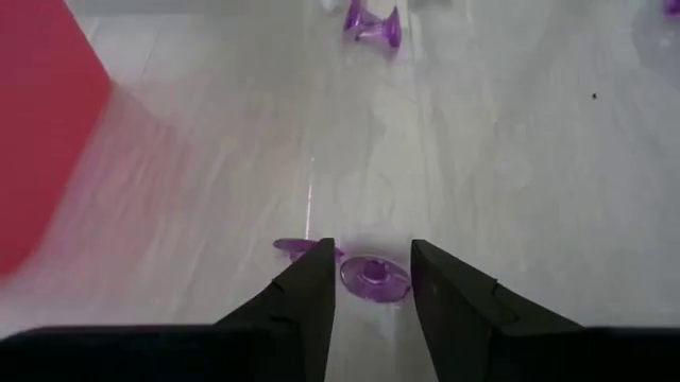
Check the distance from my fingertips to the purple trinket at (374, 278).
roughly 1.3 centimetres

